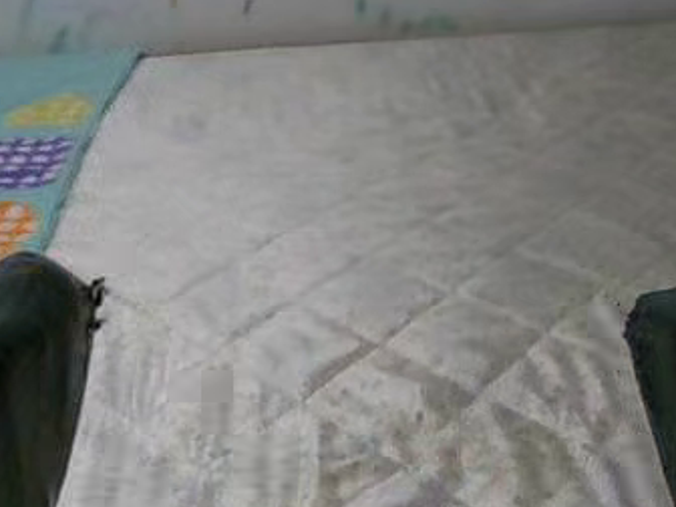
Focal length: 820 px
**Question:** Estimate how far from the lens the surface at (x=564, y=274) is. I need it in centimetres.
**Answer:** 74.7 cm.

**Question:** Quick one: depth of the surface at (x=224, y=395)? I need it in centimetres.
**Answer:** 63.0 cm.

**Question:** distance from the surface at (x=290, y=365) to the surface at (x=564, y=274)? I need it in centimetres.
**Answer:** 26.6 cm.

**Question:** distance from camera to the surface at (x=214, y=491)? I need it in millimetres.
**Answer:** 548 mm.

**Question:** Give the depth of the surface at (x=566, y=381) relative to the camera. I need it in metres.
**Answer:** 0.627 m.

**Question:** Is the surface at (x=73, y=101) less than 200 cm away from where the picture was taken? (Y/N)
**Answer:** Y.

